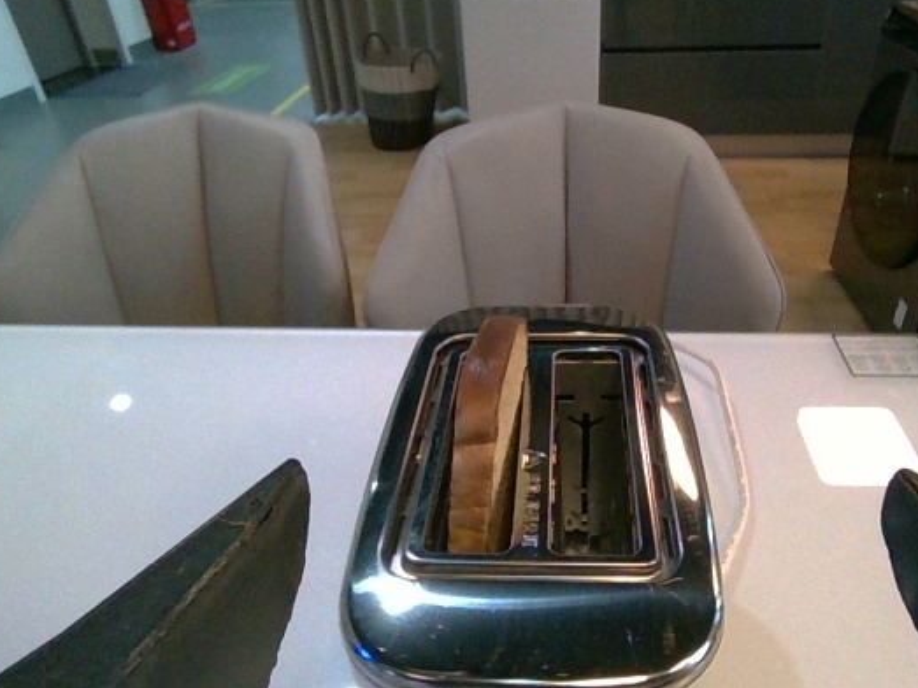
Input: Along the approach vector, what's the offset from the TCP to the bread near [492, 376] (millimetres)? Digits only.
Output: 184
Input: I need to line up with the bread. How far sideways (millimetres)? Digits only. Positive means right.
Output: -28
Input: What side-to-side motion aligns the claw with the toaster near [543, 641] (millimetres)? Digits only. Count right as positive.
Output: -6
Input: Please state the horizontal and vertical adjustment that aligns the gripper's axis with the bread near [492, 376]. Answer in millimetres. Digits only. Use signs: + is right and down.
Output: [-28, 103]
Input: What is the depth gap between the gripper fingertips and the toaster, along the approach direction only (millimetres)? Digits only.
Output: 87
